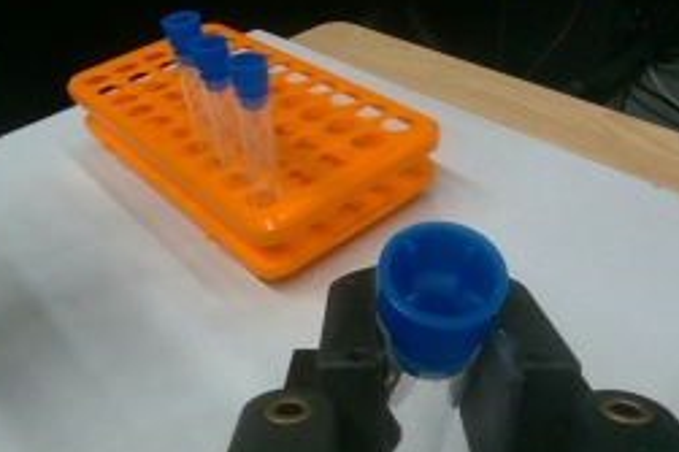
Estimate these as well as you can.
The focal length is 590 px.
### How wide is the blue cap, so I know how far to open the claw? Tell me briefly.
Something like 17 millimeters.

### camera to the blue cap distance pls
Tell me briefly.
Somewhere near 86 millimeters.

